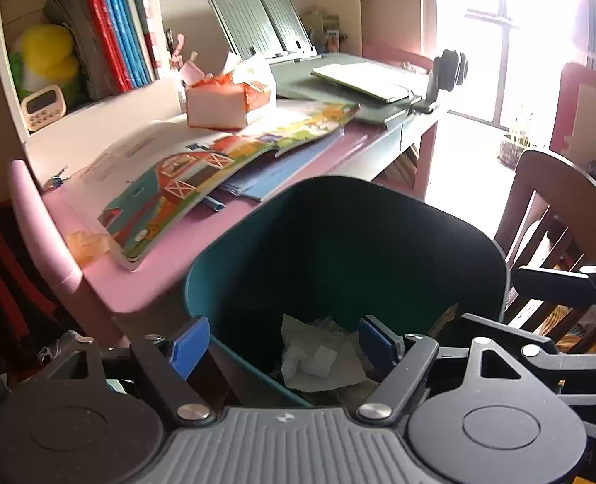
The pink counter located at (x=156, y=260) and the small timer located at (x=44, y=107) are 39 cm apart.
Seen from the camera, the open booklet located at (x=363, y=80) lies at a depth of 54 cm.
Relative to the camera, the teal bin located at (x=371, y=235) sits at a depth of 34 cm.
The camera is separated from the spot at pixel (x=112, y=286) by 22 cm.
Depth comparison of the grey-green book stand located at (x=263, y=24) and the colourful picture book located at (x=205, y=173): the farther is the grey-green book stand.
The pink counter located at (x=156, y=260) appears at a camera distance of 24 cm.
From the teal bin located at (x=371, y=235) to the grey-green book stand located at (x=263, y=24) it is 68 cm.
